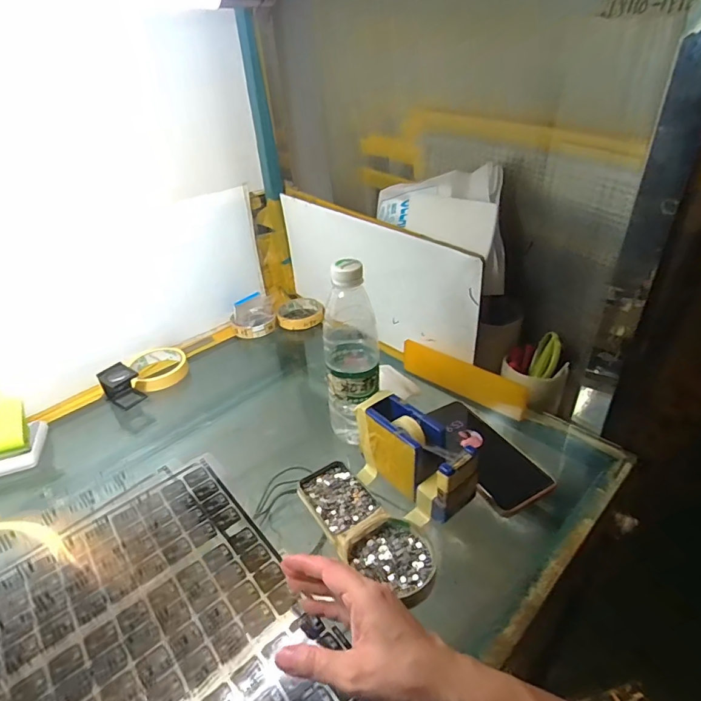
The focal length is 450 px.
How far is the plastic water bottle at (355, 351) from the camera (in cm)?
51.0
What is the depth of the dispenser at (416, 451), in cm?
46.9
